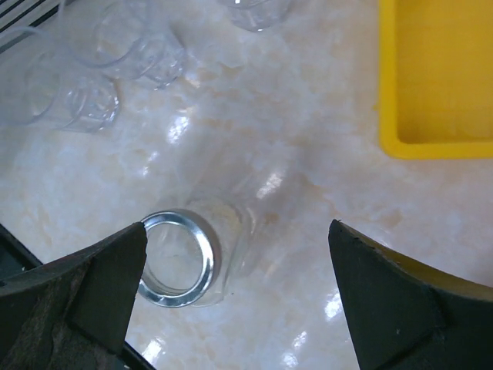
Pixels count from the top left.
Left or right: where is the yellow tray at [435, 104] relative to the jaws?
right
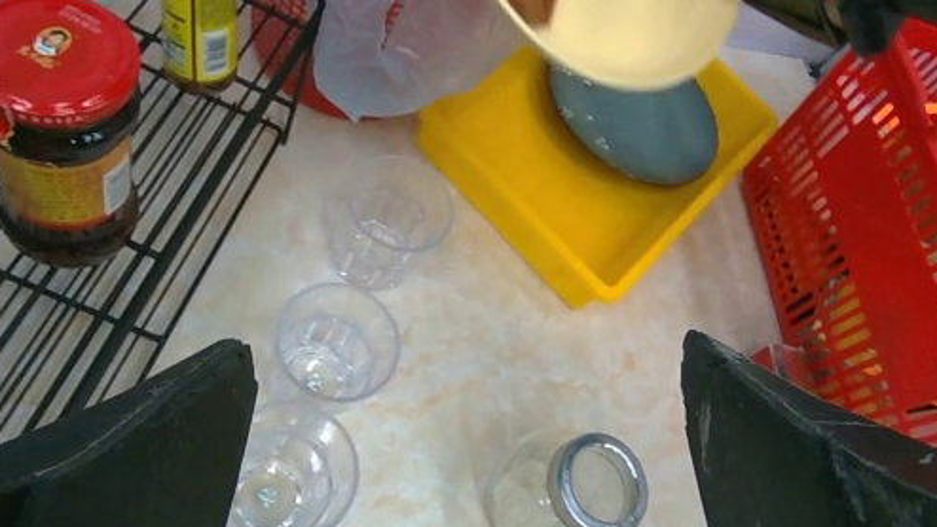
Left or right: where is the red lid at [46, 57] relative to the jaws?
left
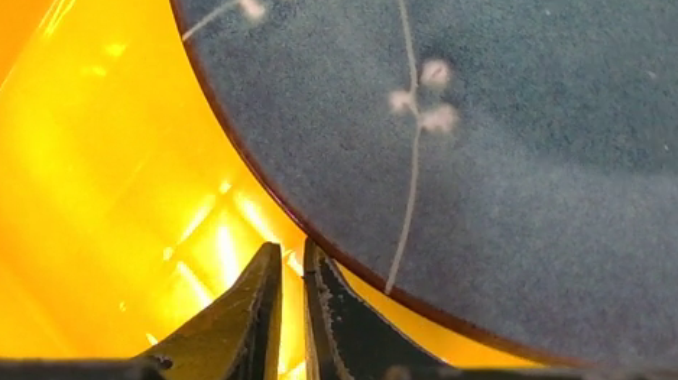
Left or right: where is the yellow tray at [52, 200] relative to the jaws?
left
